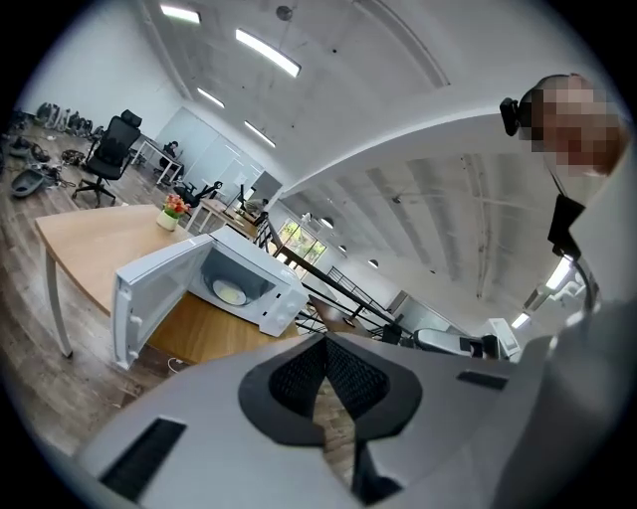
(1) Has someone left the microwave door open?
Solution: Yes, it's open.
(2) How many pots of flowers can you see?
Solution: One.
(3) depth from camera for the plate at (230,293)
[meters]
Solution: 0.57 m from the camera.
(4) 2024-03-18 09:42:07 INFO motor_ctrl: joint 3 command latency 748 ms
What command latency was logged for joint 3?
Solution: 748 ms
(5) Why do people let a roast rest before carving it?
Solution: Resting lets the juices settle back into the meat so fewer run out when it's cut.
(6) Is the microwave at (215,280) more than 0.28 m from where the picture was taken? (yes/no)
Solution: Yes.
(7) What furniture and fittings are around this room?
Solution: Tables, office chairs, ceiling lights and a dark railing.
